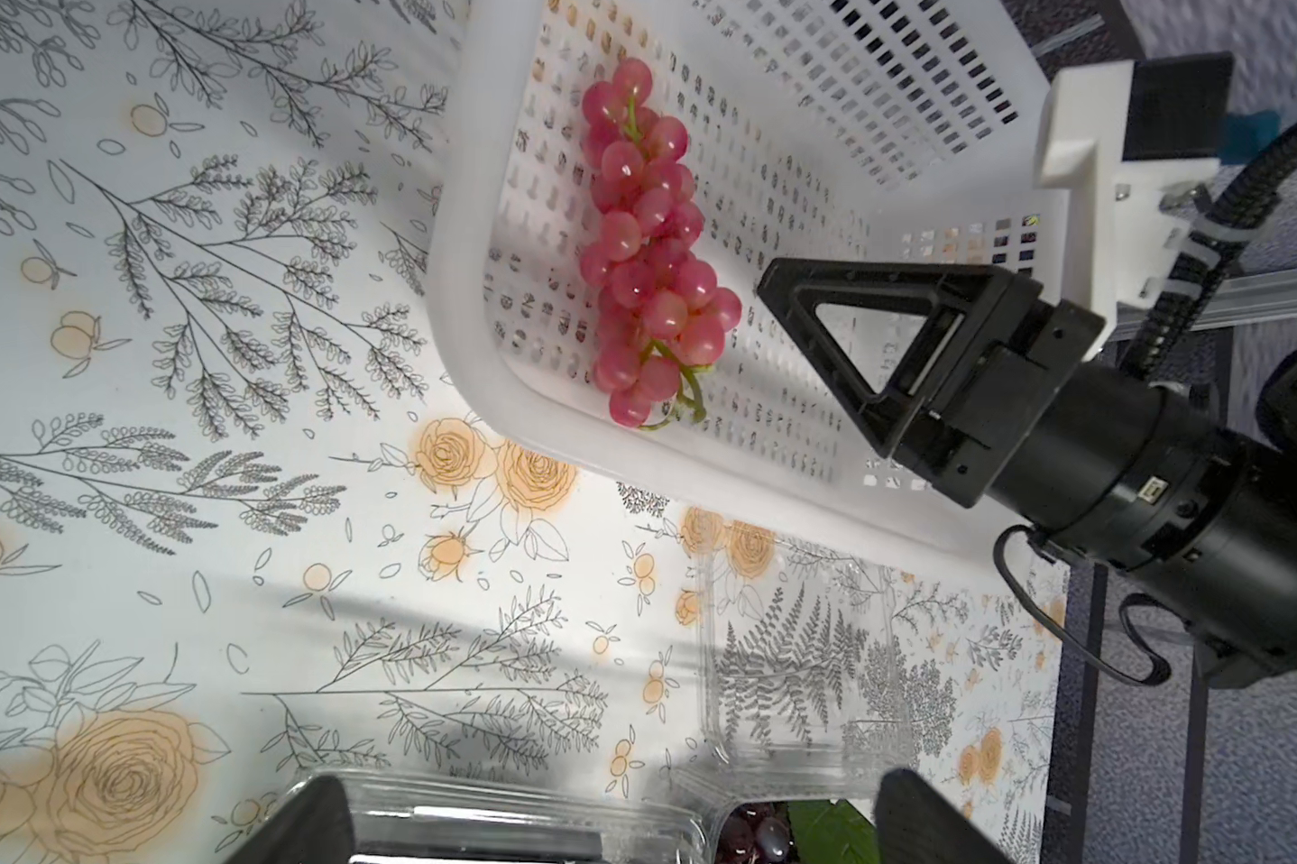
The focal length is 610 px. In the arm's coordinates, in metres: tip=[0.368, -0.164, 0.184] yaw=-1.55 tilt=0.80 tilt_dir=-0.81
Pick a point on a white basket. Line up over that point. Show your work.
White basket: pixel (827, 41)
Going straight down, the gripper lands at: (339, 613)
Gap right in the picture ≈ 0.216 m
Gap up in the picture ≈ 0.255 m
Picture right, in the arm's axes = (cos(yaw), sin(yaw)) = (cos(-1.55), sin(-1.55)) = (0.021, -1.000)
Picture up, in the arm's axes = (-sin(yaw), cos(yaw)) = (1.000, 0.021)
Move = gap right × picture right + gap up × picture up = 0.216 × (0.021, -1.000) + 0.255 × (1.000, 0.021) = (0.260, -0.211) m
Goal = tip + move = (0.368, -0.164) + (0.260, -0.211) = (0.628, -0.375) m
Length of the move = √(0.260² + (-0.211)²) = 0.335 m
Lined up already (within 0.02 m)? 0.335 ≥ 0.02, so no
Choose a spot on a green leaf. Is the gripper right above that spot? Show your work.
Green leaf: pixel (833, 831)
Going straight down, the gripper lands at: (339, 613)
Gap right in the picture ≈ 0.240 m
Gap up in the picture ≈ -0.132 m
Picture right, in the arm's axes = (cos(yaw), sin(yaw)) = (cos(-1.55), sin(-1.55)) = (0.021, -1.000)
Picture up, in the arm's axes = (-sin(yaw), cos(yaw)) = (1.000, 0.021)
Move = gap right × picture right + gap up × picture up = 0.240 × (0.021, -1.000) + (-0.132) × (1.000, 0.021) = (-0.127, -0.243) m
Goal = tip + move = (0.368, -0.164) + (-0.127, -0.243) = (0.241, -0.407) m
Length of the move = √((-0.127)² + (-0.243)²) = 0.274 m
Lined up (within 0.02 m)? 0.274 ≥ 0.02, so no
